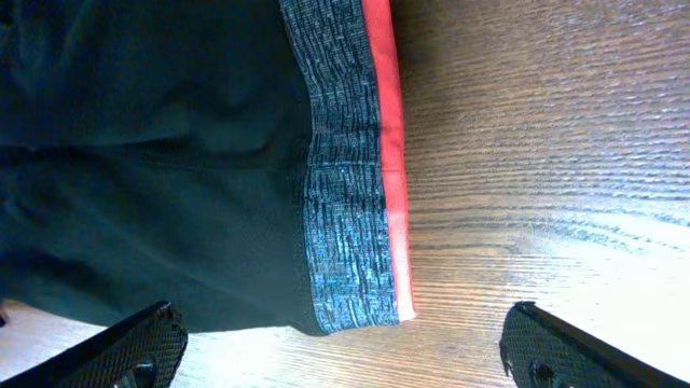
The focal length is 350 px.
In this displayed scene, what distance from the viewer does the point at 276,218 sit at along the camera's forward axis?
17.1cm

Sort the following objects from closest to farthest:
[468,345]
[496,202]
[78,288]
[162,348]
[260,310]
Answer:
[162,348]
[496,202]
[468,345]
[260,310]
[78,288]

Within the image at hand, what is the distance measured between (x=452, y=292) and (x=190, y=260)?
14.6cm

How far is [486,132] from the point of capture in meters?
0.147

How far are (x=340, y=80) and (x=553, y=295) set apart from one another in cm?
13.2

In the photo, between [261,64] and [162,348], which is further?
[261,64]

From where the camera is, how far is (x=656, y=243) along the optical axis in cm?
13.5

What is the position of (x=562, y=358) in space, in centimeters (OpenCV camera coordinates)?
(4.6, 3.5, 7.2)

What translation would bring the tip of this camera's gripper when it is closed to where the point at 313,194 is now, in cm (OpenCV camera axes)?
(-1.2, -3.4, 5.0)

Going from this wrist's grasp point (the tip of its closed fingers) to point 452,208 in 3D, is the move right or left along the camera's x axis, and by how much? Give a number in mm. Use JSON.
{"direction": "right", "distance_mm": 51}

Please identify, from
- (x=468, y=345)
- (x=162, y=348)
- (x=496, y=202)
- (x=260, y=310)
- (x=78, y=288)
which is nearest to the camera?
(x=162, y=348)

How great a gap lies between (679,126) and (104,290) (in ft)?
1.091

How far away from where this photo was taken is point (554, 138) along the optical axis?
0.453 ft

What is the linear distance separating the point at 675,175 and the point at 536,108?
0.176ft

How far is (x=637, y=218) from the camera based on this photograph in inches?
5.31

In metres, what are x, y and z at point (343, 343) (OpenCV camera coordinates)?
(0.001, 0.089, 0.206)

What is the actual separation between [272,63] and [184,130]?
63 millimetres

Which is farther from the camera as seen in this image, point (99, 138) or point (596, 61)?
point (99, 138)

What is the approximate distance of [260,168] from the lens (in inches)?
6.80

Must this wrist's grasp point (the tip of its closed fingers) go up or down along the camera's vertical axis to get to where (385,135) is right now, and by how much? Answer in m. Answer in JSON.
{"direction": "up", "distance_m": 0.057}

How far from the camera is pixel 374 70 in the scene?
133 millimetres

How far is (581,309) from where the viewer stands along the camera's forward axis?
5.96 inches

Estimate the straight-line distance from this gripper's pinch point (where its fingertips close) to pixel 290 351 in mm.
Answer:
149

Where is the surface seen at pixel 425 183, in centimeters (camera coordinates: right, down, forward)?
(3.9, -0.4, 16.2)

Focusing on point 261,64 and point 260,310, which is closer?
point 261,64

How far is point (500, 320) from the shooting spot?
16.6 cm

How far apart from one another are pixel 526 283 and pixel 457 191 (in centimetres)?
5.2
